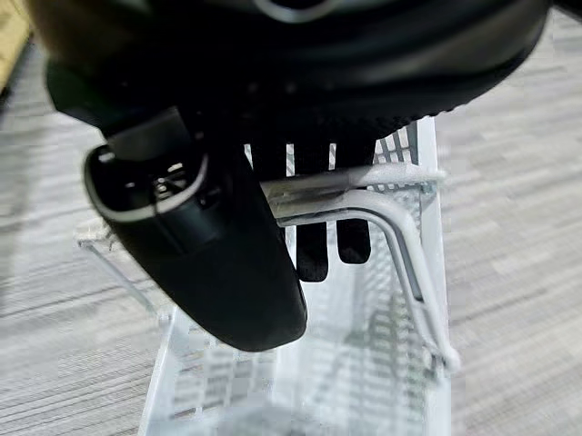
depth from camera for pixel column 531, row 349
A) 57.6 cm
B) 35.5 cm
A
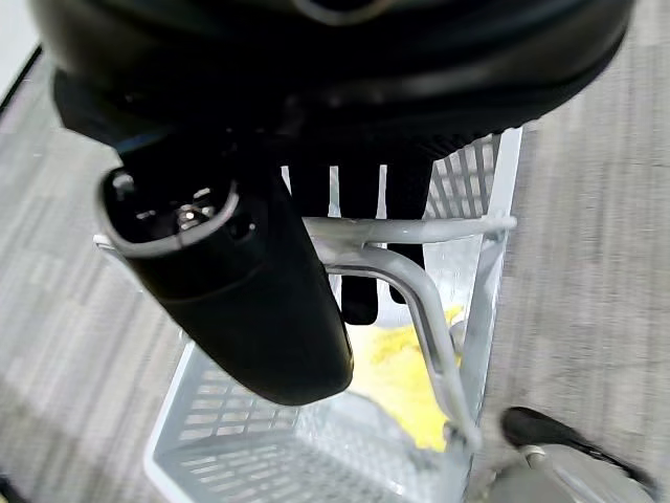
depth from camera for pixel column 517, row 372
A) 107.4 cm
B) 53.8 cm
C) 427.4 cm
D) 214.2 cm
B
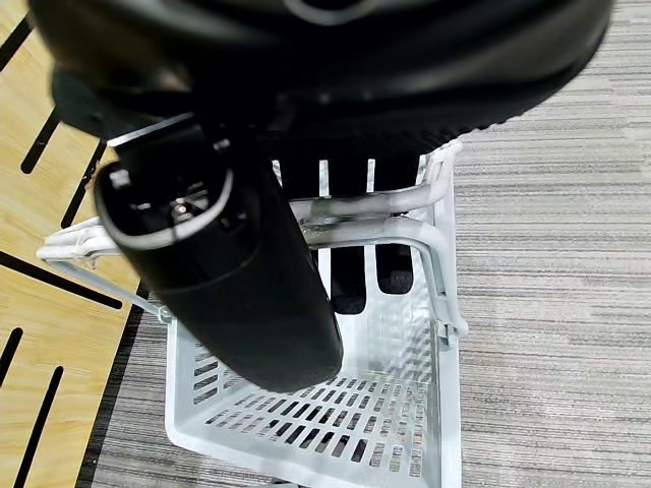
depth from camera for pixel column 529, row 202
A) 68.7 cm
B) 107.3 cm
A
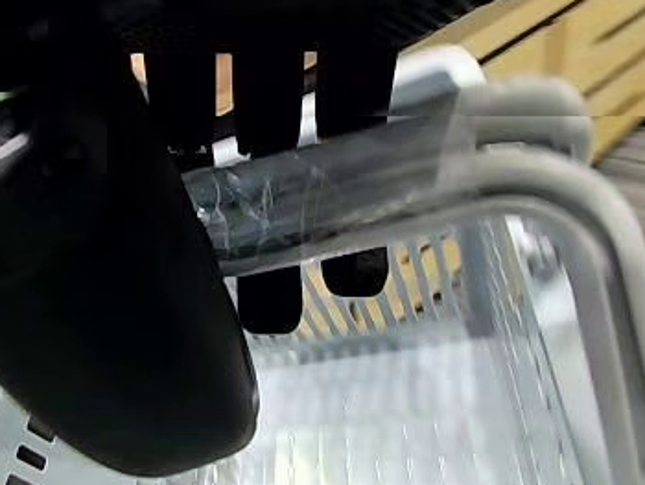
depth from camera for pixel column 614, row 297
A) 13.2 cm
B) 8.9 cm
B
